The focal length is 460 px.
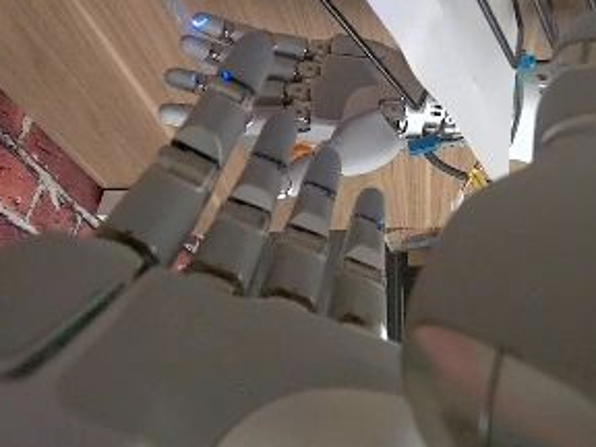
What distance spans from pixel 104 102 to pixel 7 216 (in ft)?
0.561

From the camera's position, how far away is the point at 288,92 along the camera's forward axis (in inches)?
14.47

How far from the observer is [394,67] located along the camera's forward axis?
0.359 meters

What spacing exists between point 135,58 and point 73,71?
82 millimetres

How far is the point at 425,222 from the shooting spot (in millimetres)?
756

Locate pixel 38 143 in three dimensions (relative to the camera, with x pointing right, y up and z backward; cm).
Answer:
(-33.5, 10.0, -64.3)

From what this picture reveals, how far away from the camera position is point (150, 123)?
61.0cm

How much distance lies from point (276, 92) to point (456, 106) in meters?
0.194

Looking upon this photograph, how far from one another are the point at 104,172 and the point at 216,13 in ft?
1.187

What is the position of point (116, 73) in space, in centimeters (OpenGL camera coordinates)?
(-20.2, 16.0, -54.2)

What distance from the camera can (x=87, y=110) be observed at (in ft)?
1.978

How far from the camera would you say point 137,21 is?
1.557ft

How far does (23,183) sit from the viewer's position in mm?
621

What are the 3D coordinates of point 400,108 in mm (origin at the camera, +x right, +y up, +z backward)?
(79, 82, -340)

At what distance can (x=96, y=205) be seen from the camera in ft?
2.462

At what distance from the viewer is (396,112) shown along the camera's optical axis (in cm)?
33.7
